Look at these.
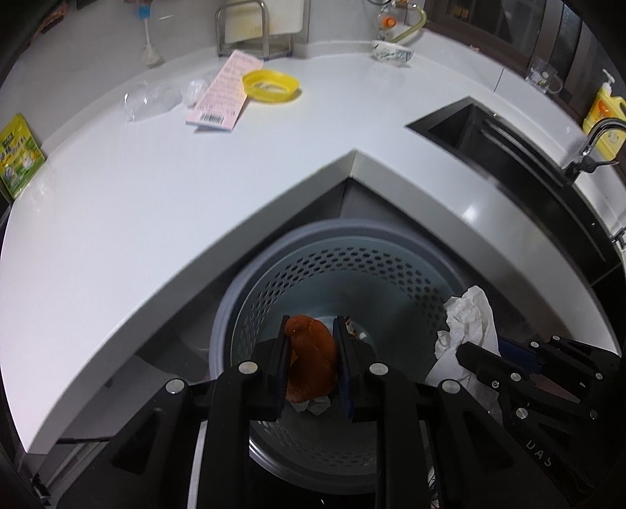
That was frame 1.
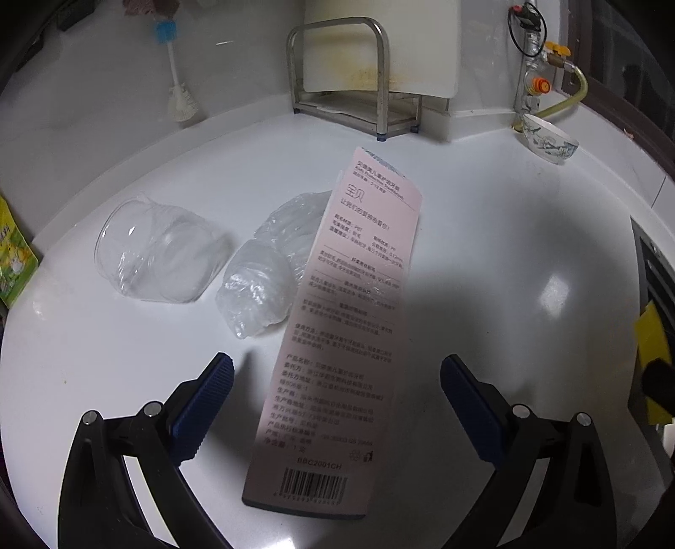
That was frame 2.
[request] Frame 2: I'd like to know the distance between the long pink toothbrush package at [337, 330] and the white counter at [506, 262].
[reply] Approx. 14.1 cm.
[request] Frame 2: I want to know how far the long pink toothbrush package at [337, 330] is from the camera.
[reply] Approx. 11.0 cm.
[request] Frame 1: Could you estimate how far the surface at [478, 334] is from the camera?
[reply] Approx. 12.5 cm.
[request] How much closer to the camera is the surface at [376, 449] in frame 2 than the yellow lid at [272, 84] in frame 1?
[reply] 17.5 cm.
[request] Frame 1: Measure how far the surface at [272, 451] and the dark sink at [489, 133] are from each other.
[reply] Approx. 70.9 cm.
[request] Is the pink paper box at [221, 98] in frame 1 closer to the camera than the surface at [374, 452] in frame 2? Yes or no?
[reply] No.
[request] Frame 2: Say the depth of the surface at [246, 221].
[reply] Approx. 19.8 cm.
